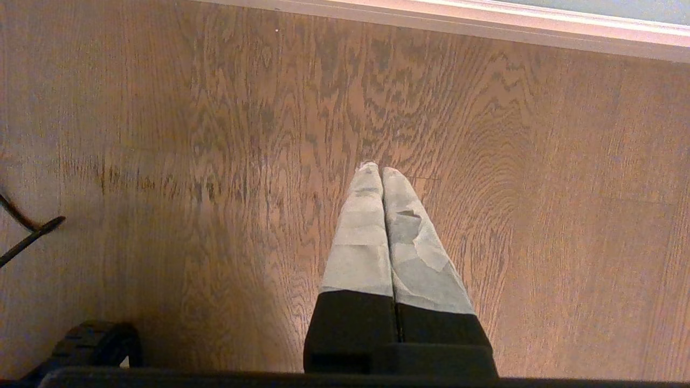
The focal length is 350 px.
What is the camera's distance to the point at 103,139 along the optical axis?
1.734 feet

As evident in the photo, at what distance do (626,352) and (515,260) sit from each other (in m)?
0.293

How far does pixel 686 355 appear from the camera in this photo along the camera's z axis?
637 mm

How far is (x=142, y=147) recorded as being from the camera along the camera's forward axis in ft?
1.747

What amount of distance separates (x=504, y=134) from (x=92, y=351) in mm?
690

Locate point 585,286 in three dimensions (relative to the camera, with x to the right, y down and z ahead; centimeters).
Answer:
(42.4, 15.9, 60.3)

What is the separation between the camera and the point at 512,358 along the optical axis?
2.019ft

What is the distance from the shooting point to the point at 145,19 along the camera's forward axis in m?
0.508

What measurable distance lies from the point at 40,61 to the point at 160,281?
0.378m

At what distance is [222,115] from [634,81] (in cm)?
66.3

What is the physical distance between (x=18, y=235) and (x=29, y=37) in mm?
304

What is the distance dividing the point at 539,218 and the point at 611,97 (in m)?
0.227

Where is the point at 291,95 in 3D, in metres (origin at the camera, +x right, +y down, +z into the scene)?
(-0.084, -0.156, 0.531)

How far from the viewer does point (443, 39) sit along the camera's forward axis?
52.7 centimetres

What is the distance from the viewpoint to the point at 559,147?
56.3cm

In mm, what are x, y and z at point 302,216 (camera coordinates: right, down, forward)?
(-70, 32, 557)

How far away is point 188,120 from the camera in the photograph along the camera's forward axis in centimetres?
53.0

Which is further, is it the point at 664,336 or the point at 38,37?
the point at 664,336

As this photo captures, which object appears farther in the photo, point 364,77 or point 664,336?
point 664,336

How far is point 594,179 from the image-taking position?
574 millimetres

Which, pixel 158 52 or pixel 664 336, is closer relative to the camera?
pixel 158 52
